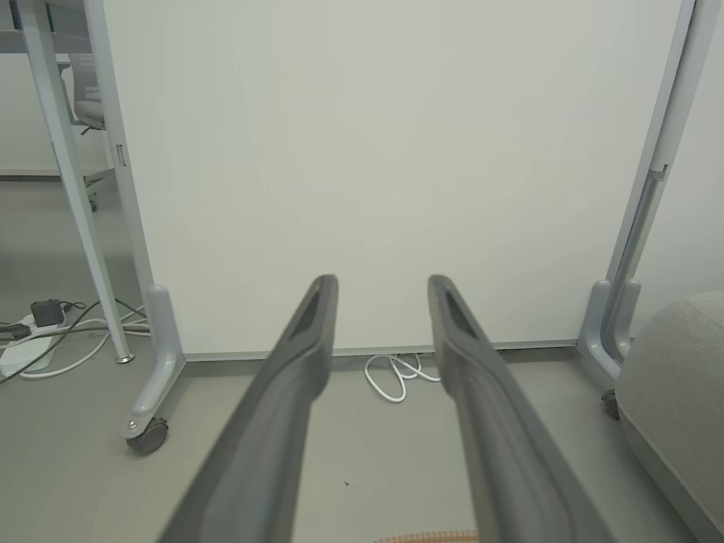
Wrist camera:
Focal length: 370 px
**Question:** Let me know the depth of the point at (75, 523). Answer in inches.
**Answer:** 23 inches

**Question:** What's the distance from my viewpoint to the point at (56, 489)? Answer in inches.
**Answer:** 25 inches

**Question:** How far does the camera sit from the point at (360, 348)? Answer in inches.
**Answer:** 33 inches

